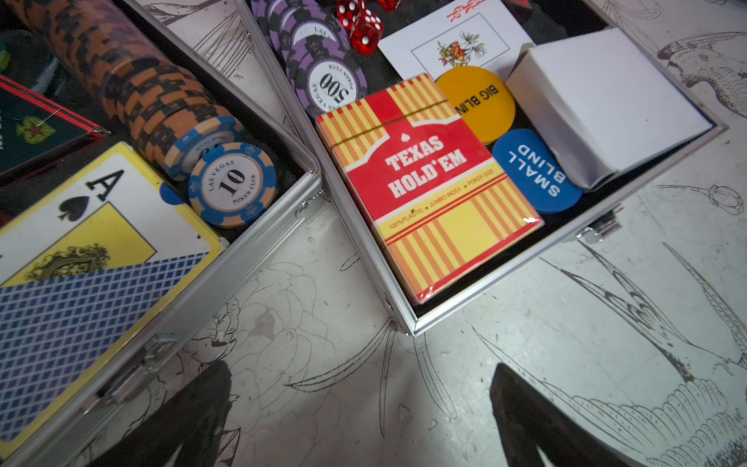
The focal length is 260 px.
Question: How far is the blue small blind disc displaced sideways from the gripper fingers?
a: 9 centimeters to the right
b: 9 centimeters to the left
Answer: a

Question: In gripper coordinates, how is the white box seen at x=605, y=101 offset from the fingertips?
a: 12 centimeters to the left / 8 centimeters down / 8 centimeters forward
b: 12 centimeters to the right / 8 centimeters up / 8 centimeters forward
c: 12 centimeters to the right / 8 centimeters down / 8 centimeters forward
d: 12 centimeters to the left / 8 centimeters up / 8 centimeters forward
Answer: b

Question: Tell me the along-axis distance from the gripper's tips to the blue small blind disc.
a: 1 centimeter
b: 4 centimeters
c: 7 centimeters
d: 2 centimeters
Answer: c

